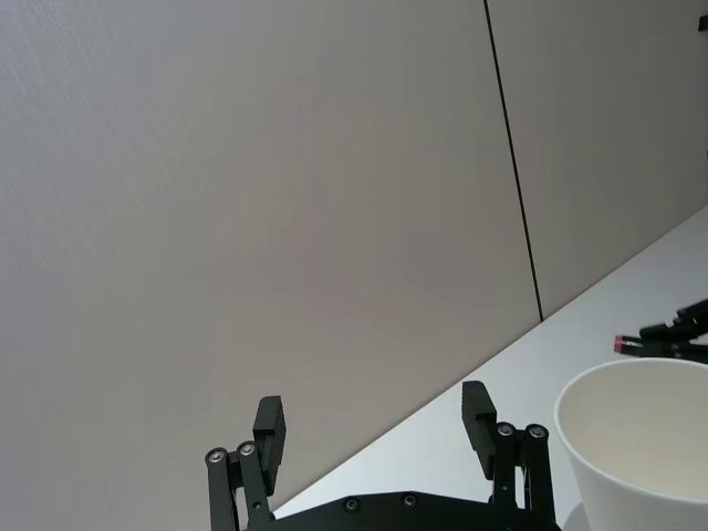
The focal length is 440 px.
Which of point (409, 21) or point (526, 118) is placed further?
point (526, 118)

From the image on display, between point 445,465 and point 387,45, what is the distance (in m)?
0.341

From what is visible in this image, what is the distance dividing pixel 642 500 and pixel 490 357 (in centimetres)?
28.7

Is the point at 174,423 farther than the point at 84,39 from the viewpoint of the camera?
Yes

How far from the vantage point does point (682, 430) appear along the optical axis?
0.220 m

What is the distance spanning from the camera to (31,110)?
0.801 ft

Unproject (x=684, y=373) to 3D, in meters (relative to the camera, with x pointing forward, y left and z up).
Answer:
(0.215, -0.164, -0.057)

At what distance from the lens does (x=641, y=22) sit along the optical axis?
0.503 metres

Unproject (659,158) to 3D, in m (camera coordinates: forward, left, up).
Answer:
(0.565, -0.399, 0.131)

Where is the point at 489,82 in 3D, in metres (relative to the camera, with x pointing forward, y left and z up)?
(0.406, -0.125, 0.165)

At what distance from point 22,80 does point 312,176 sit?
0.594 ft

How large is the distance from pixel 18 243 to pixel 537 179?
442 mm

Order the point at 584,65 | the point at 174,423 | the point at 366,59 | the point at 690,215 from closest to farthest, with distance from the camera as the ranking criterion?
1. the point at 174,423
2. the point at 366,59
3. the point at 584,65
4. the point at 690,215

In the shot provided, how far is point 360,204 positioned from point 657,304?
1.212ft

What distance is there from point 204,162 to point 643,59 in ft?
1.739

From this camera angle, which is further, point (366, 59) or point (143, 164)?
point (366, 59)

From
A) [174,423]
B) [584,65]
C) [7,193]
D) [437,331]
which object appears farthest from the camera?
[584,65]

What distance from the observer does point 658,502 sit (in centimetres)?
16.3

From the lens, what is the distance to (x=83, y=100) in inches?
10.04

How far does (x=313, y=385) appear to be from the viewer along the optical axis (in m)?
0.350

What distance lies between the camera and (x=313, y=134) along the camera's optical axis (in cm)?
32.6

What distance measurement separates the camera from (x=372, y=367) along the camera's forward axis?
0.376 meters

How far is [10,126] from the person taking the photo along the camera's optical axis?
0.790ft
